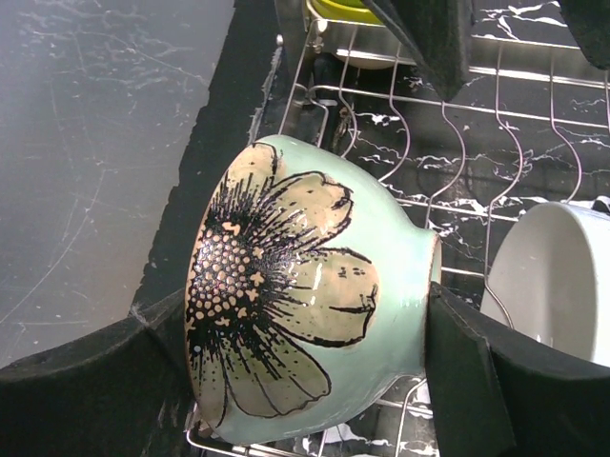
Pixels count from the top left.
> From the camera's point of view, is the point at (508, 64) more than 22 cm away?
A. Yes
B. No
A. Yes
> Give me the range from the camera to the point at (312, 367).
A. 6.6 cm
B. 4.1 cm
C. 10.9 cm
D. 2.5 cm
C. 10.9 cm
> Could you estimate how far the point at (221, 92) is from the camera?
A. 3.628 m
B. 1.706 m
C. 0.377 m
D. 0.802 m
C. 0.377 m
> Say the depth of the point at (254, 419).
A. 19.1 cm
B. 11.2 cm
B. 11.2 cm
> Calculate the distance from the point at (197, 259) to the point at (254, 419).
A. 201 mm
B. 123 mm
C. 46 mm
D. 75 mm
C. 46 mm
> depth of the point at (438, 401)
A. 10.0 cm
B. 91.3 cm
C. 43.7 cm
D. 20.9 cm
A. 10.0 cm
